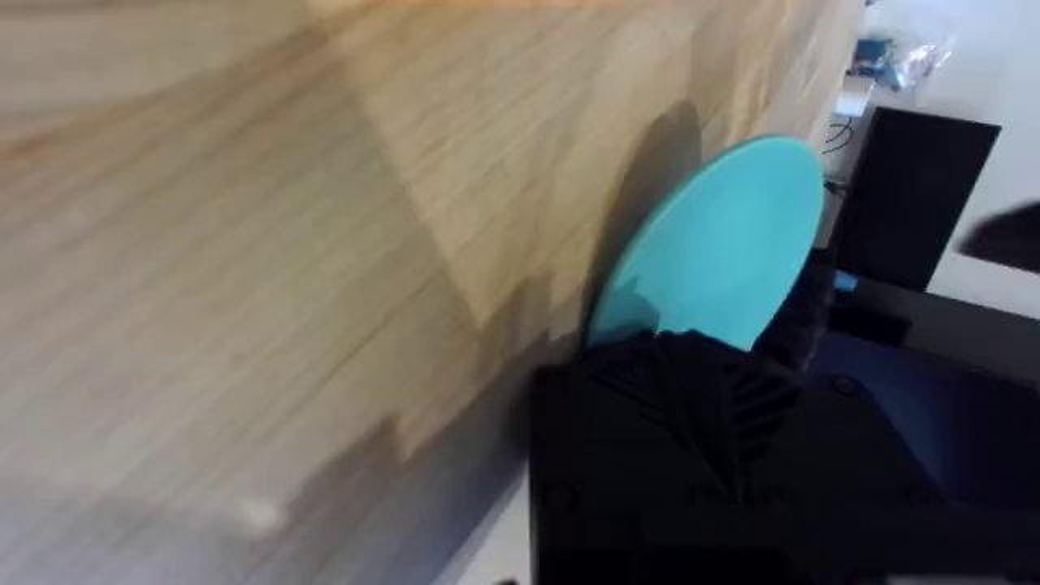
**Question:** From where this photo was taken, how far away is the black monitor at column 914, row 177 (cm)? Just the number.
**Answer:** 200.9

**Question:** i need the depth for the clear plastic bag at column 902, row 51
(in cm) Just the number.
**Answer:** 194.7

